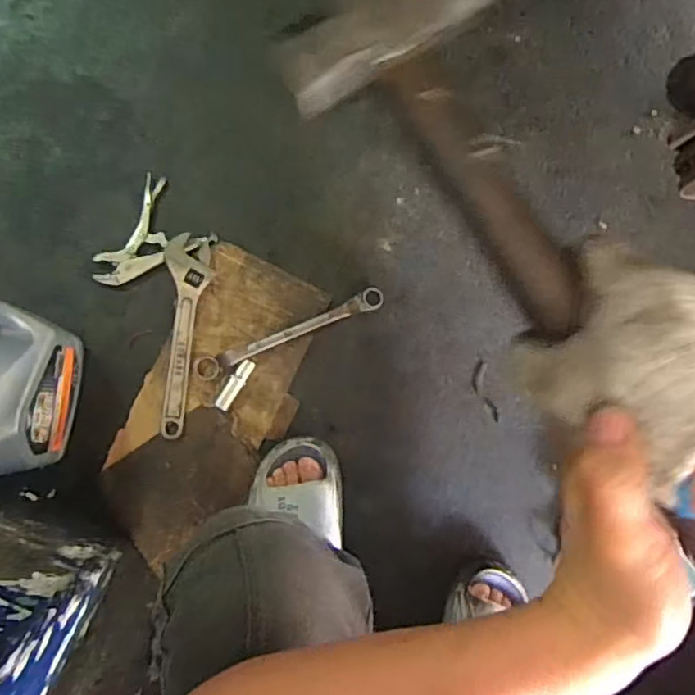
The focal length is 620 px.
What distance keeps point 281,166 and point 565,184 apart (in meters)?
0.476

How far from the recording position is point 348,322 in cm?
94.1

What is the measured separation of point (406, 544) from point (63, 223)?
2.274 ft

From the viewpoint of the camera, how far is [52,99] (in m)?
0.918

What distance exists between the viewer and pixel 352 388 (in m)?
0.941

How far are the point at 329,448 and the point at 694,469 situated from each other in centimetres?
67.0

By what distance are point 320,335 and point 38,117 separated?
0.522 metres

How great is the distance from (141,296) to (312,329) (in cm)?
25.6

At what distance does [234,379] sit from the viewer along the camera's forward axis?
2.915ft

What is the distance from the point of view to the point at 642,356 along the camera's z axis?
0.260 metres

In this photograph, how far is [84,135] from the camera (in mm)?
921

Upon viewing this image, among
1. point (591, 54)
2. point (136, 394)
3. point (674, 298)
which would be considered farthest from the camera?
point (591, 54)

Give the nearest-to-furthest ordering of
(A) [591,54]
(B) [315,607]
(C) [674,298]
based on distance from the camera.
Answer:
(C) [674,298] < (B) [315,607] < (A) [591,54]

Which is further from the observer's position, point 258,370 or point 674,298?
point 258,370

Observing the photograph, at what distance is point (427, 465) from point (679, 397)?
705 mm

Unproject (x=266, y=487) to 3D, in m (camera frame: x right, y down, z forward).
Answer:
(-0.113, 0.195, 0.866)

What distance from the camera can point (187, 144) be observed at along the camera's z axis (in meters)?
0.942

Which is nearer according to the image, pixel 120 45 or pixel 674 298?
pixel 674 298

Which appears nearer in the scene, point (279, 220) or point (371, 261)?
point (371, 261)

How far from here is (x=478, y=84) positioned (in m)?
1.013

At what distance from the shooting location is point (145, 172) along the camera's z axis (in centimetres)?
92.4

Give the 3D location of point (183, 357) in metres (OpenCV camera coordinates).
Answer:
(-0.239, 0.015, 0.903)

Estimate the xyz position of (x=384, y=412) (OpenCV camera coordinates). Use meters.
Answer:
(0.057, 0.099, 0.944)
